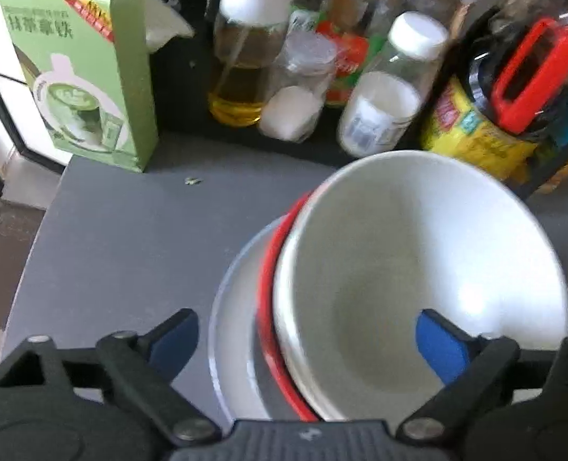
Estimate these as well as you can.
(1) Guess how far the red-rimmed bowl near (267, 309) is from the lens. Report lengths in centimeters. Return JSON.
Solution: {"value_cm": 16.0}
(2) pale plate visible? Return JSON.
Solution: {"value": true}
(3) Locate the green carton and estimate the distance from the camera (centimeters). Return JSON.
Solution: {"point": [88, 76], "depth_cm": 21.6}
